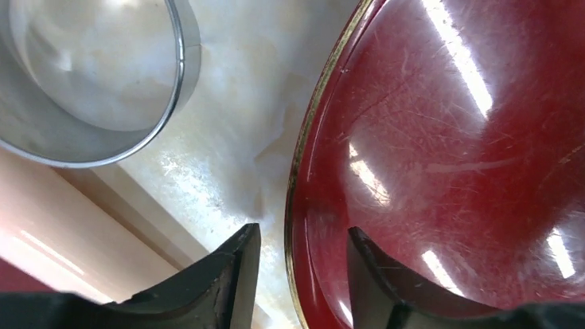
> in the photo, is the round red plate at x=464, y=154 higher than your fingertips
Yes
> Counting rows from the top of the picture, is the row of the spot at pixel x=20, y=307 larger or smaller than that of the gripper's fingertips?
Larger
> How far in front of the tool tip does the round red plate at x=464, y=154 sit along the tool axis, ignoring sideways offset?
0.025 m
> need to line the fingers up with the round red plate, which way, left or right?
Right
